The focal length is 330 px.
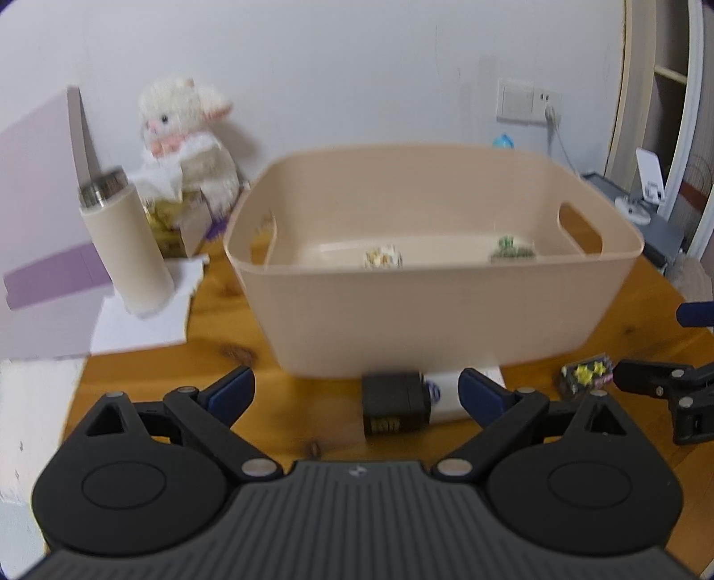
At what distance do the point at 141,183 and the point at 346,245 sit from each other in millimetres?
278

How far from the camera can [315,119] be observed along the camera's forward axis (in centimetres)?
52.3

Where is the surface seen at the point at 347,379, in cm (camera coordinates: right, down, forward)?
(-1.2, 6.5, 25.7)

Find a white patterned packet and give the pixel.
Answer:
[383,258]

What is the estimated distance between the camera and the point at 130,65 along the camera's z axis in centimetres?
36.0

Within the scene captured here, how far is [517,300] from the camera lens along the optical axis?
0.185 meters

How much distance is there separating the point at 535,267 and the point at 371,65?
49.3cm

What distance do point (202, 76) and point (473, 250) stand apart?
498 millimetres

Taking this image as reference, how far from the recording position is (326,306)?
0.181m

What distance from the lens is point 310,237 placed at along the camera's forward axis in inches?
14.39

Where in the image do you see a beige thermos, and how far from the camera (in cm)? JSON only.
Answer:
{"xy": [122, 243], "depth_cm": 25.9}

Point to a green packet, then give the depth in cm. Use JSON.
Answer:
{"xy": [511, 249], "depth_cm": 34.3}

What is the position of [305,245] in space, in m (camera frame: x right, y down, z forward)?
(-0.063, -0.055, 0.367)

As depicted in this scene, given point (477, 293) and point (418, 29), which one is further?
point (418, 29)

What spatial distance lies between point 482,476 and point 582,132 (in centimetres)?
87.2

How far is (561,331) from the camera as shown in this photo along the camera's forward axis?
0.716 ft

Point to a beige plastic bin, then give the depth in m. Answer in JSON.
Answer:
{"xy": [437, 312], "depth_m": 0.188}

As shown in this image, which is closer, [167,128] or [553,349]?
[553,349]

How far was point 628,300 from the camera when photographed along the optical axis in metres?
0.307

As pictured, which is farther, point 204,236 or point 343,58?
point 343,58

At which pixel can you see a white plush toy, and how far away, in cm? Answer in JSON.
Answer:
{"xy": [187, 133], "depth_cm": 39.3}

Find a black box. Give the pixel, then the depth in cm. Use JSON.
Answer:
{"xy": [395, 401], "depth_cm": 20.8}

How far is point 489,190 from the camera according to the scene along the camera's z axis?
0.346m
